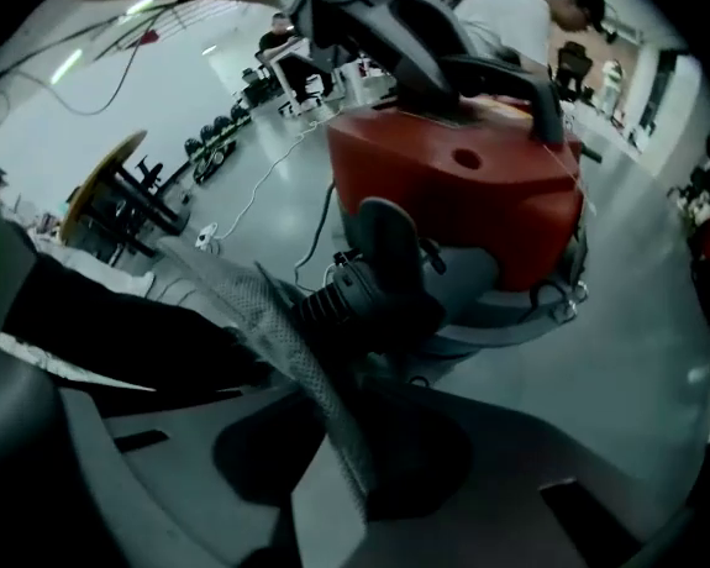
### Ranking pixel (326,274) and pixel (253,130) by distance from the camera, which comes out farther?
pixel (253,130)

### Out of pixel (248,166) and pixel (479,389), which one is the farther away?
pixel (248,166)

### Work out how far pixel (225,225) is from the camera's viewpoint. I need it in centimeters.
90.7 cm

